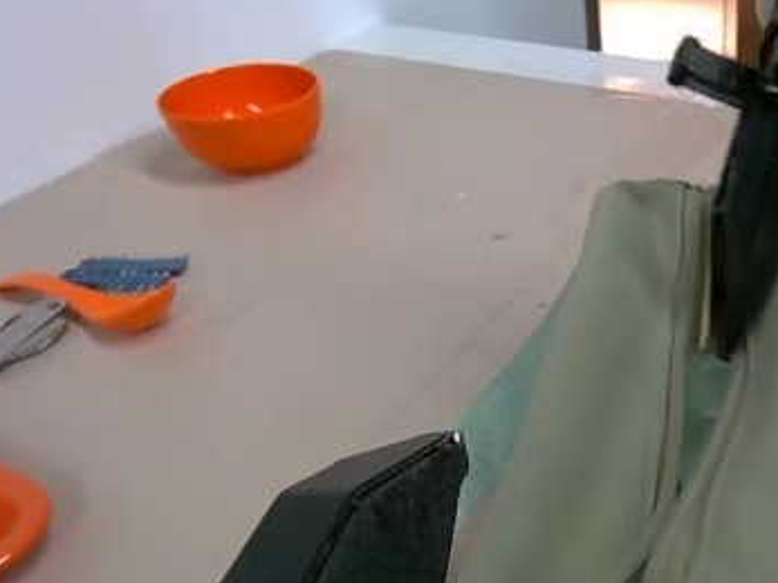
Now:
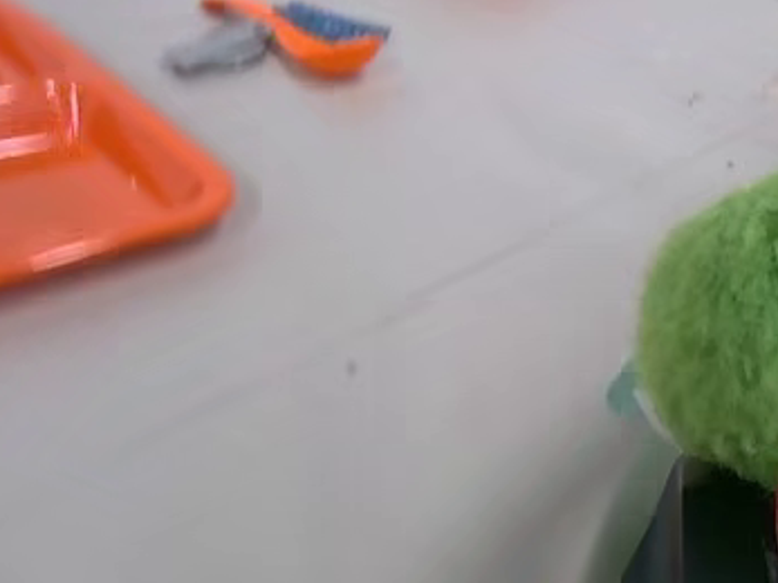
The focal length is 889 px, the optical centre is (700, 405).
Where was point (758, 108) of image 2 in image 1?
[564, 227]
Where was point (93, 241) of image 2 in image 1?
out of view
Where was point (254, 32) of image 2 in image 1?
[50, 311]
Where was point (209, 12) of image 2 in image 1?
[3, 295]
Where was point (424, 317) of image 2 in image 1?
hidden
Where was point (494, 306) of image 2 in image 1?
hidden
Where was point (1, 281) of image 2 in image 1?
out of view
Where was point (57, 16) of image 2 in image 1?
out of view
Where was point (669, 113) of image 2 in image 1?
[476, 262]
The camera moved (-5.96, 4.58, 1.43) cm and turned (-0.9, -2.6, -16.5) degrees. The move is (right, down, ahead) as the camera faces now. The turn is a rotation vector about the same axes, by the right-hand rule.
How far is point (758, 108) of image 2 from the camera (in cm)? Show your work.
Match in image 1: (564, 227)
Lens distortion: small
Corrected for the turn = (564, 227) rotated by (0.9, 2.6, 16.5) degrees = (662, 188)
Disparity in x = 662 - 758 = -96 px
Pixels from centre = 662 - 700 = -38 px
Depth = (focal length * move right - pixels from centre * move ahead) / disparity = (889 * (-5.96) - (-38) * 1.43) / (-96) = (-5298.44 - (-54.34)) / (-96) = -5244.1 / (-96) = 54.6 cm
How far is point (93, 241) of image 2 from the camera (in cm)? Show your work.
Match in image 1: out of view, so can't triangulate
Estimated depth: about 30.8 cm
